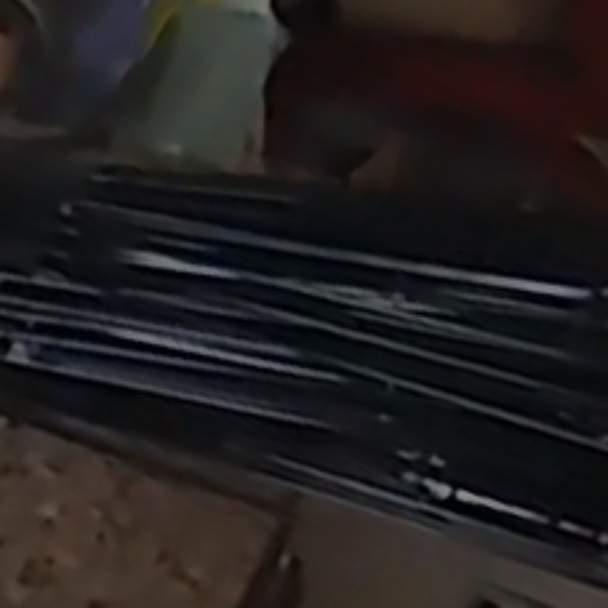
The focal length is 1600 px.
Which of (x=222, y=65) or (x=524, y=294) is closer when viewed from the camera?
(x=524, y=294)

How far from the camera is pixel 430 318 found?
0.62 meters

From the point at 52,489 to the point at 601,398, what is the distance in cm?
21.0

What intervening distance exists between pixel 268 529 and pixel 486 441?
0.09m

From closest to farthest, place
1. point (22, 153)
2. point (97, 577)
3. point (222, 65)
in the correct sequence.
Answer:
point (97, 577), point (22, 153), point (222, 65)

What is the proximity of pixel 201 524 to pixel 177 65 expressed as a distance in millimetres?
693

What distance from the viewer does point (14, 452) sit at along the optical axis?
0.63 metres

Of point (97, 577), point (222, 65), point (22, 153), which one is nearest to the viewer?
point (97, 577)

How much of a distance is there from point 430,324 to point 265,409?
72mm

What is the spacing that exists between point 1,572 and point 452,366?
0.18m

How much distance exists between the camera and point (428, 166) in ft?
5.21

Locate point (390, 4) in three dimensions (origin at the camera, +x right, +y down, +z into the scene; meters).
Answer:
(0.091, -0.317, 1.699)

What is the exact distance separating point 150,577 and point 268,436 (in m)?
0.07

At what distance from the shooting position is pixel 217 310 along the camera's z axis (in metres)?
0.63

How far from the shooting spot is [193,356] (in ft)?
2.06

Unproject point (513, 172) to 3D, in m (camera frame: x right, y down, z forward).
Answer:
(0.205, -0.130, 1.601)

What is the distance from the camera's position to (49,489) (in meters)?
0.62

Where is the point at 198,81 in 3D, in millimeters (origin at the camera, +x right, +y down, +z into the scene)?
(-83, -177, 1267)

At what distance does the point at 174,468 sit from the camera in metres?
0.63

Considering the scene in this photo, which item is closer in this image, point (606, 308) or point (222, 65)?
point (606, 308)

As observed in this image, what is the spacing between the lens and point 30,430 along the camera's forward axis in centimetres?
64.1

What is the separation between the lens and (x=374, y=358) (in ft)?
2.02

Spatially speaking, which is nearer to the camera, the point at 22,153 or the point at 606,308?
the point at 606,308
